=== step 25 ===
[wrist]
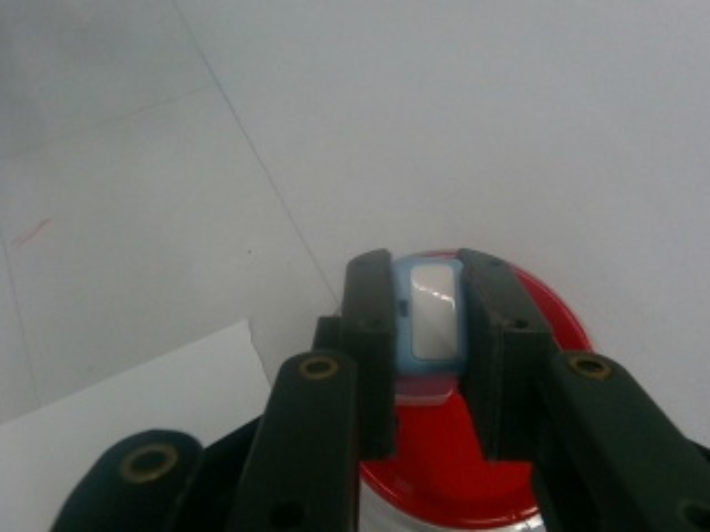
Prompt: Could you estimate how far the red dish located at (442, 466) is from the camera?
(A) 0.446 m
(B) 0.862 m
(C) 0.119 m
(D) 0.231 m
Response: (C)

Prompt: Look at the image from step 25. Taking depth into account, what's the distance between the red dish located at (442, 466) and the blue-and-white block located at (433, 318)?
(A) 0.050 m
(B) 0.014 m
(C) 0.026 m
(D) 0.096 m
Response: (A)

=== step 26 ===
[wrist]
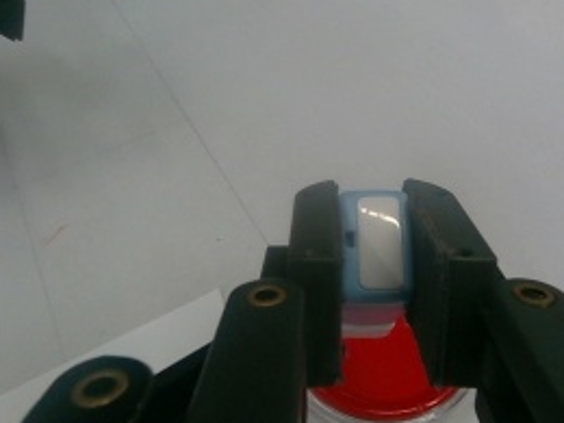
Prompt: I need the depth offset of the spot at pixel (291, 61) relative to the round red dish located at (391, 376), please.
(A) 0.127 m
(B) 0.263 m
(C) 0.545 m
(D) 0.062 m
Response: (A)

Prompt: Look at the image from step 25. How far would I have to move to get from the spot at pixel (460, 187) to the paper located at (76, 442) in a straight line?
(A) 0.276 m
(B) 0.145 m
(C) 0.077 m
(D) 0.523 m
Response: (B)

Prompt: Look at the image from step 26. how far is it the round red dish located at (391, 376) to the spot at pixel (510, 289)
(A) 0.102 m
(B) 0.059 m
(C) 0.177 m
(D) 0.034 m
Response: (A)

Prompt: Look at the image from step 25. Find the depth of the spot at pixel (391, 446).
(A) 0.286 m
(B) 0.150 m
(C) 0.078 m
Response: (C)

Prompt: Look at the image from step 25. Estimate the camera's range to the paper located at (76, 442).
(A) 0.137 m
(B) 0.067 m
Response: (A)

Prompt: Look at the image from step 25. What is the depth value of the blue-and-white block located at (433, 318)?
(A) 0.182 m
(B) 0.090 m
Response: (B)

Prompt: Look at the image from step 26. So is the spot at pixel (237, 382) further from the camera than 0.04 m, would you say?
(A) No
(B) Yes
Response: (B)

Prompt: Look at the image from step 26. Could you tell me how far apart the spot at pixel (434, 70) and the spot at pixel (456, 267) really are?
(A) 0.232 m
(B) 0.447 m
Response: (A)

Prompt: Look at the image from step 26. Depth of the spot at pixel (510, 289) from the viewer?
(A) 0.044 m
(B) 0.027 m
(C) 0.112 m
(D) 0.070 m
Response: (D)

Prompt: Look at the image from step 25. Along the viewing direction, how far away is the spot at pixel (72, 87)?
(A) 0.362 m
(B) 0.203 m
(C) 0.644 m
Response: (B)

